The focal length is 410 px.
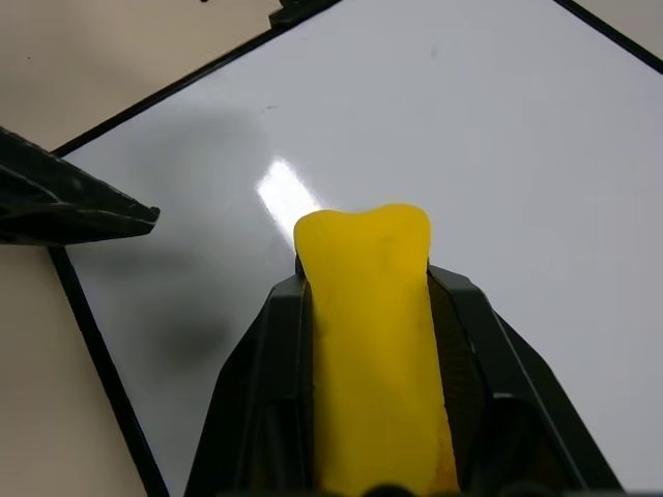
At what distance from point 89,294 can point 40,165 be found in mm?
44

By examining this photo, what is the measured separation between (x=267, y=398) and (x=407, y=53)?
129 mm

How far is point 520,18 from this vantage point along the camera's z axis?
0.150 meters

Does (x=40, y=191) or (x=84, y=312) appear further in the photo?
(x=84, y=312)

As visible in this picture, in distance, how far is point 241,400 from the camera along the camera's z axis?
63 millimetres

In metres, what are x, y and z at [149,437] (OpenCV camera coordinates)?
(-0.043, 0.046, 0.098)

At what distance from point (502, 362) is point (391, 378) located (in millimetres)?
22

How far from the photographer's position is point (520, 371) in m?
0.065

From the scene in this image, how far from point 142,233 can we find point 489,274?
0.093m

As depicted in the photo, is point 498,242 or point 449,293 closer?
point 449,293

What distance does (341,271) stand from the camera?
94 mm

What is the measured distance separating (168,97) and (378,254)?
0.092 meters

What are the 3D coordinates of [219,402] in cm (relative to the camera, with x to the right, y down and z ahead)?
(-1.7, 2.4, 6.3)

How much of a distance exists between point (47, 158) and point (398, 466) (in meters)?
0.090

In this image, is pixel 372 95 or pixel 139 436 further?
pixel 372 95

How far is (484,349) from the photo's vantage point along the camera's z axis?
6.8 centimetres

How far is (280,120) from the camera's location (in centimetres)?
13.2

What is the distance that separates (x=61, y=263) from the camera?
111mm

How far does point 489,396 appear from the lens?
2.43 inches

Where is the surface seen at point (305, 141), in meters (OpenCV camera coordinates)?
(-0.007, -0.034, 0.130)

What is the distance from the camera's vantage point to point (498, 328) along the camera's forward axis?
7.2 cm
